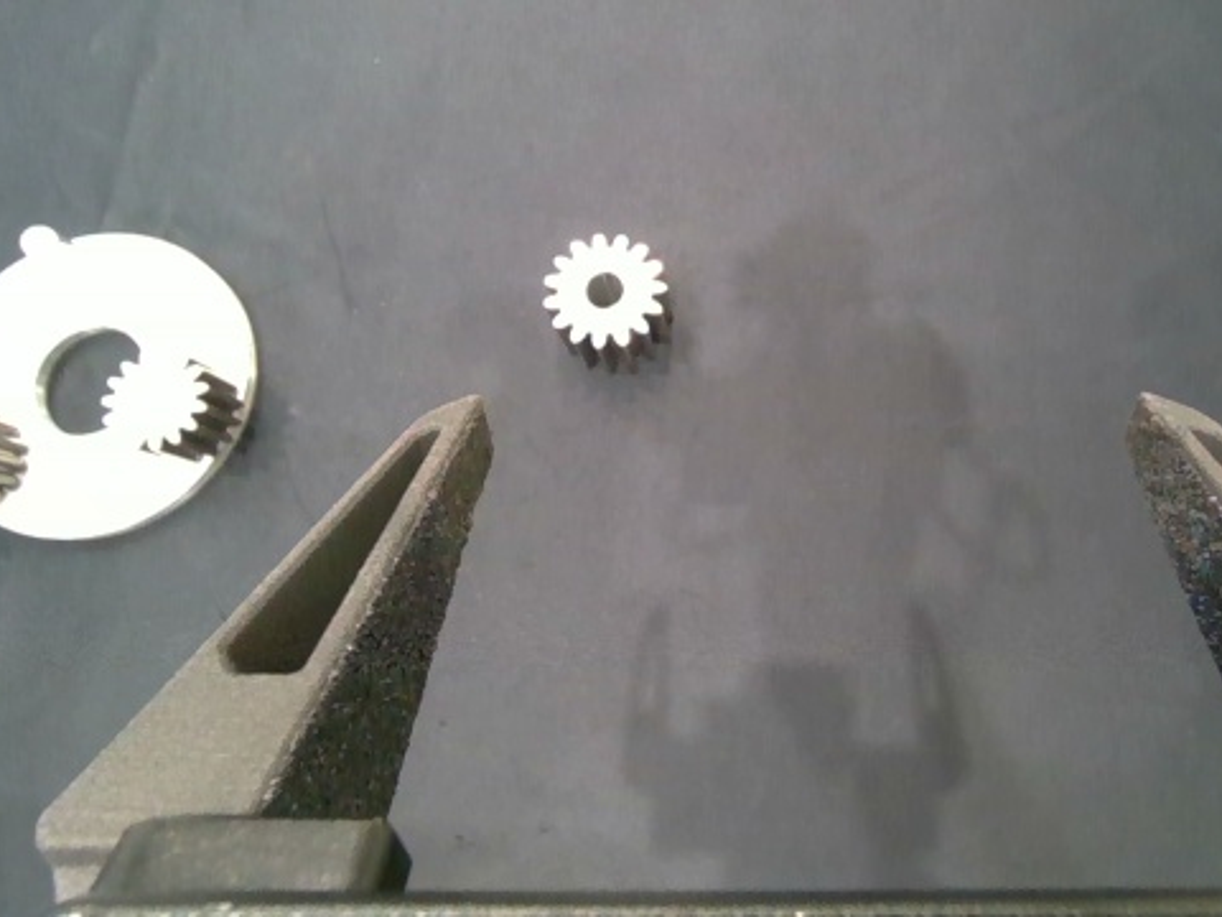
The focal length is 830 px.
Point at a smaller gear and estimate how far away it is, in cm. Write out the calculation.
Location: (174, 403)
Opposite edges: (162, 451), (181, 362)
Size in the image = sqrt((181 - 162)^2 + (451 - 362)^2) = 91 px
True size: about 3.7 cm
Distance = focal length * true size / size in the image = 830 * 3.7 / 91 = 33.7 cm
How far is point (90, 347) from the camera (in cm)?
37.1
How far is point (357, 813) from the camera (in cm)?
8.1
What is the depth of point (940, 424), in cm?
35.6
